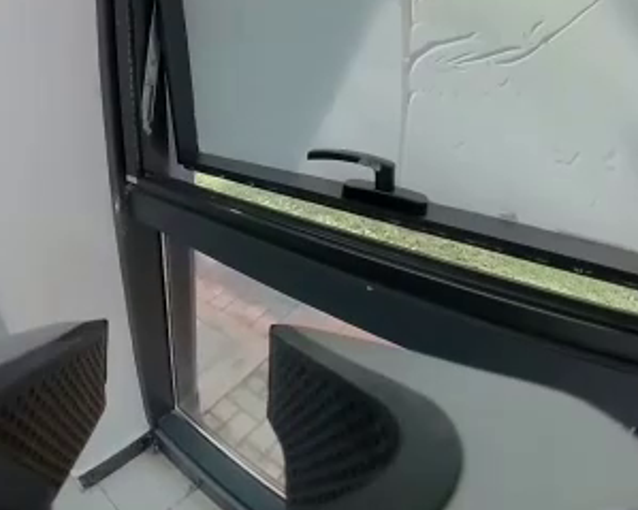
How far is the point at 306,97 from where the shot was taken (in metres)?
0.430

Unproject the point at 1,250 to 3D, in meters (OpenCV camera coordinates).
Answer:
(-0.501, 0.025, 0.363)

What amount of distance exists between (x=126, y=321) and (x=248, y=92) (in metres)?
0.558

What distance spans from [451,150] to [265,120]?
0.269 meters

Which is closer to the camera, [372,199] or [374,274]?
[374,274]

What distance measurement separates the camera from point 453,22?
31.6 centimetres

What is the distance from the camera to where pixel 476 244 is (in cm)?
38.7

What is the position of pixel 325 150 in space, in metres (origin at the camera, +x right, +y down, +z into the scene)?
(0.013, -0.138, 0.433)

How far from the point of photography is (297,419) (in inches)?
3.73

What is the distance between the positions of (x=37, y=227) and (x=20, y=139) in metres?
0.158

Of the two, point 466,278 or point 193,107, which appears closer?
point 466,278

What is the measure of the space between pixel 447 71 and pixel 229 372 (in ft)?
3.864

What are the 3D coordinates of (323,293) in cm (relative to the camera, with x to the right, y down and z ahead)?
(0.5, 4.5, 39.9)

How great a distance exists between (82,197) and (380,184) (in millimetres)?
483

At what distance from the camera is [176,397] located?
2.970 feet

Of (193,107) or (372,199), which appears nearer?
(372,199)

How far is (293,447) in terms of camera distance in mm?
99

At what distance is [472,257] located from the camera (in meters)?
0.361

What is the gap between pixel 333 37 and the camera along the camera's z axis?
0.370m

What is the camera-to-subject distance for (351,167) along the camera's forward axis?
447mm

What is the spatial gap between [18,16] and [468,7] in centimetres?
59.9
